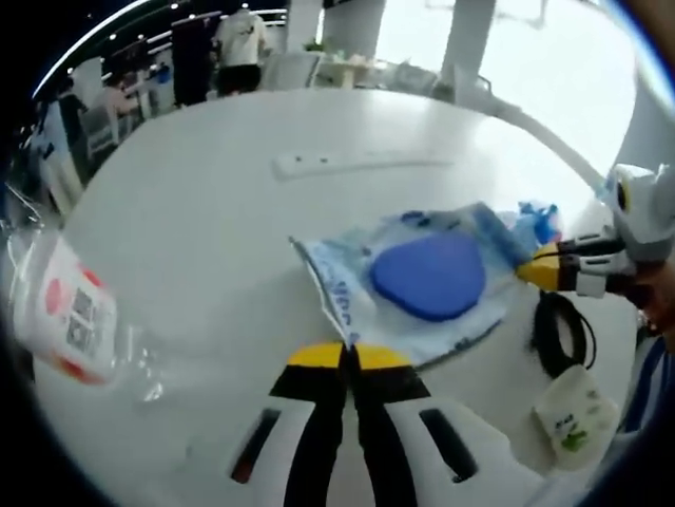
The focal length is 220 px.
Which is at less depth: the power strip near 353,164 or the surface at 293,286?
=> That's the surface at 293,286.
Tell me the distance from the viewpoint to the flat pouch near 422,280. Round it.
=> About 15cm from the camera.
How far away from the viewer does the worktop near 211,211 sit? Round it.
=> Its depth is about 19cm.
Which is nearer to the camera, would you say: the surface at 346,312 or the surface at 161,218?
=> The closer one is the surface at 346,312.
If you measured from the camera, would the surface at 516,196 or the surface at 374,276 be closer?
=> That would be the surface at 374,276.
